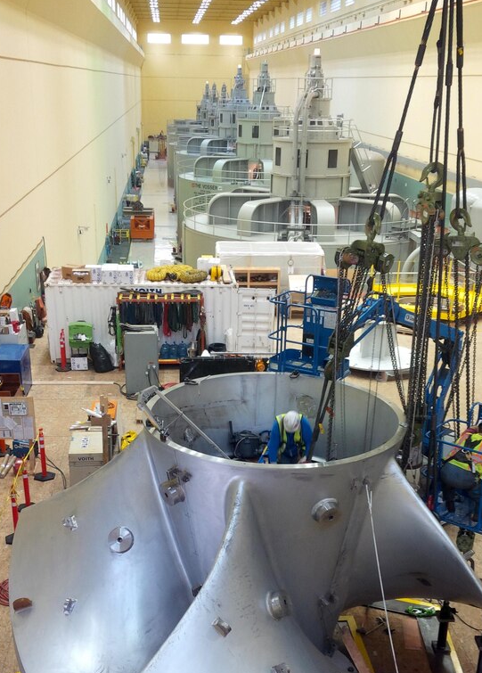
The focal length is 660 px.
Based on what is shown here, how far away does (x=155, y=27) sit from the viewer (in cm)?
6062

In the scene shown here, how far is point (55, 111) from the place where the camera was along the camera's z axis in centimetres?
1665

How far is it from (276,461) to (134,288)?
7.21m

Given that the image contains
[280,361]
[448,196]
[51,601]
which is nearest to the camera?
[51,601]

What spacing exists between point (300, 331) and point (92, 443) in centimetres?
752

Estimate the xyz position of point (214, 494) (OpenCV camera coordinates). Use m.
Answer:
(-0.18, 1.07, 4.45)

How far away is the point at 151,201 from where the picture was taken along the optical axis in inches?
1719

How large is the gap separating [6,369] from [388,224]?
1358cm

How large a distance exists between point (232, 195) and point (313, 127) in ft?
12.9

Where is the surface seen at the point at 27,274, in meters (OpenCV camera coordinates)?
(-4.31, -1.24, 13.31)

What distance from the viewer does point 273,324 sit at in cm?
1294

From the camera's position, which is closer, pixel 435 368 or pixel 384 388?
pixel 435 368

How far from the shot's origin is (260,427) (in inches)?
265

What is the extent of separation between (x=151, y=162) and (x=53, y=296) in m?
55.1

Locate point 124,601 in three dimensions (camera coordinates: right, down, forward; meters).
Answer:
(-0.80, 1.81, 4.49)

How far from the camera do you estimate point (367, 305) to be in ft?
31.3

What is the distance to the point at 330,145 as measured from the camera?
21.6 metres

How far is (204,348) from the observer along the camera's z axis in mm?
12726

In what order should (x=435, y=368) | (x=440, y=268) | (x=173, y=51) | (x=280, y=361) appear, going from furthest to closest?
(x=173, y=51) > (x=280, y=361) > (x=435, y=368) > (x=440, y=268)

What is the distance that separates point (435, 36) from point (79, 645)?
21.8 m

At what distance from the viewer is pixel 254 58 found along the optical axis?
59947 mm

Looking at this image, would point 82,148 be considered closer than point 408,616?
No

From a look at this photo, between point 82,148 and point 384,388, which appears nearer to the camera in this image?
point 384,388
